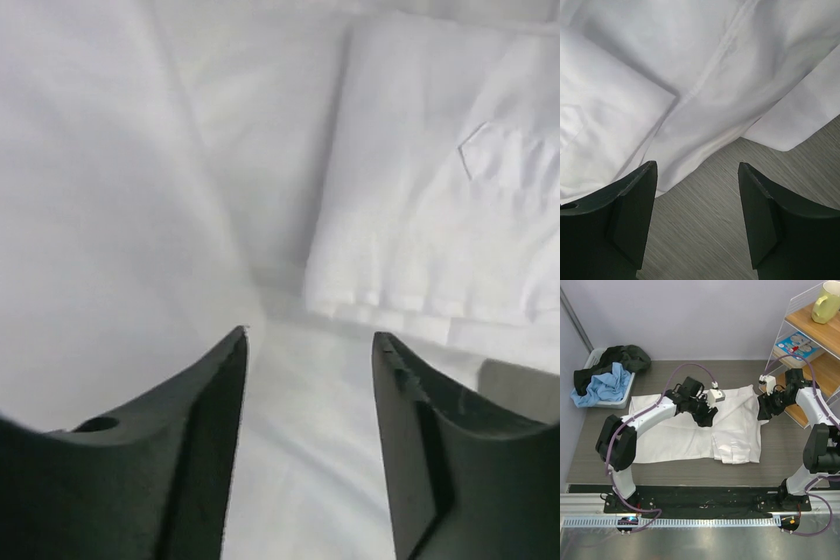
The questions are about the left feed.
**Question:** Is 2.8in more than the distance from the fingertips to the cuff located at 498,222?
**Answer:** no

